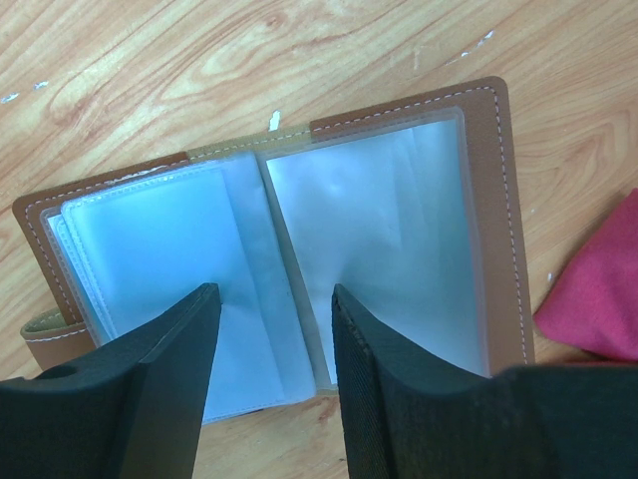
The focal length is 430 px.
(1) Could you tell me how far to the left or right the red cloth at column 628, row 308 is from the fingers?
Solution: 124 millimeters right
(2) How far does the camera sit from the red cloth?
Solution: 147 millimeters
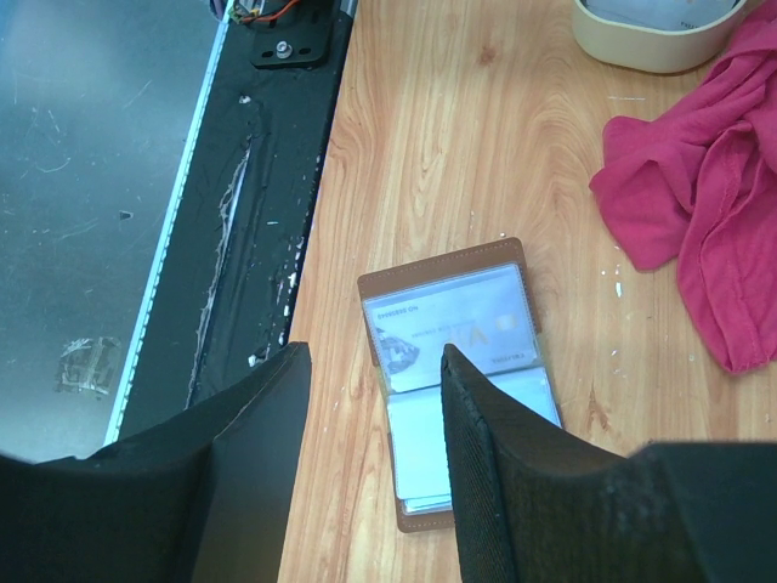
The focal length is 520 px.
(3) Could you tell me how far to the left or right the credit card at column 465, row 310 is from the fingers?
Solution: 49 millimeters right
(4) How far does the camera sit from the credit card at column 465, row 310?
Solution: 305 millimeters
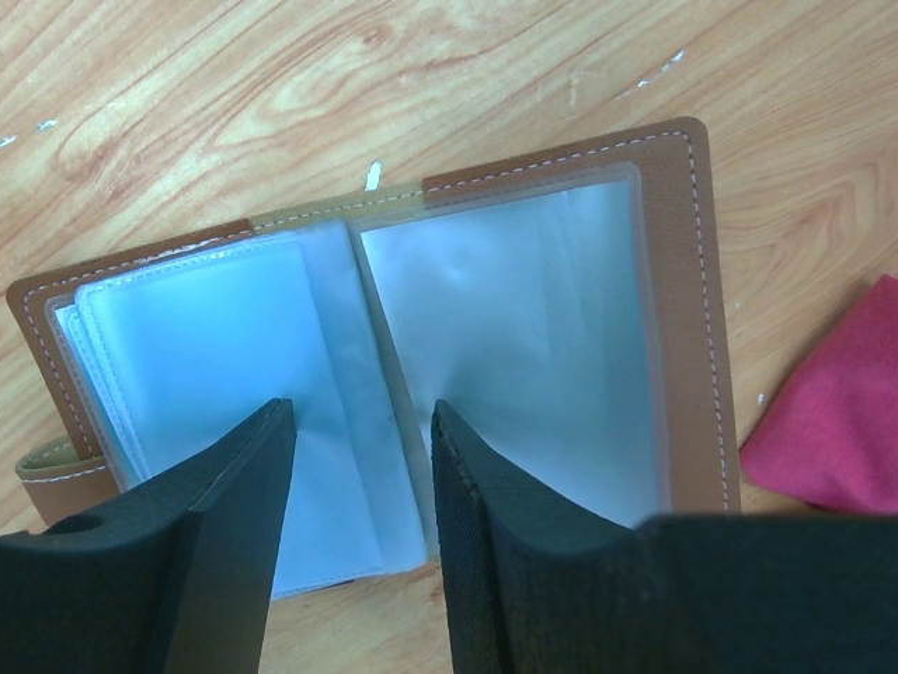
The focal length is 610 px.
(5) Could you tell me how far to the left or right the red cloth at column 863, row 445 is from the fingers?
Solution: 125 millimeters right
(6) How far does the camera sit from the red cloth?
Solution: 147 millimeters
